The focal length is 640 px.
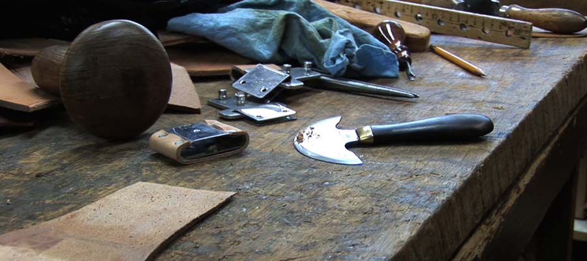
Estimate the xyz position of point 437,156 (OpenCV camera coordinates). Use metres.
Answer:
(0.17, 0.03, 0.77)

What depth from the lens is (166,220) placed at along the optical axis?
1.89 feet

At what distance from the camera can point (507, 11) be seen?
64.4 inches

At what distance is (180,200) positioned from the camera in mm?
619

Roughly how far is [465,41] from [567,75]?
0.37 m

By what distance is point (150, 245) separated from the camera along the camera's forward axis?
0.53 m

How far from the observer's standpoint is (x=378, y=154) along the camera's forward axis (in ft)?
2.54

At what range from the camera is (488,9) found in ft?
5.20

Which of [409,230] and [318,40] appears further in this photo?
[318,40]

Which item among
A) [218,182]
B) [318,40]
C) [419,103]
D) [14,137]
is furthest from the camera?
[318,40]

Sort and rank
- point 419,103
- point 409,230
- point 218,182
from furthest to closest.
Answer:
point 419,103 > point 218,182 > point 409,230

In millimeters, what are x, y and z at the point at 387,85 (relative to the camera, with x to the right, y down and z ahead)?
(163, -78, 1118)

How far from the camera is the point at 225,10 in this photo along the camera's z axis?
4.63 feet

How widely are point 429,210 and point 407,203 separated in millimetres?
25

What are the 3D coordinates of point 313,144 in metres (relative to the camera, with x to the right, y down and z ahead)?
(0.02, 0.02, 0.80)

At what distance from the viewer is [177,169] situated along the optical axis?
0.72 metres

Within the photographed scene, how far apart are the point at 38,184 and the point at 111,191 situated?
86 mm

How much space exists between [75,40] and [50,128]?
162mm

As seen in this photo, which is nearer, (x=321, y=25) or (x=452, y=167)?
(x=452, y=167)

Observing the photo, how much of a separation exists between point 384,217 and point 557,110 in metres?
0.64

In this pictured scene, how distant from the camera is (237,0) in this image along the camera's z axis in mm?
1512

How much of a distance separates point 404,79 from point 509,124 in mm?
302

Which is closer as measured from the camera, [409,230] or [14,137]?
[409,230]
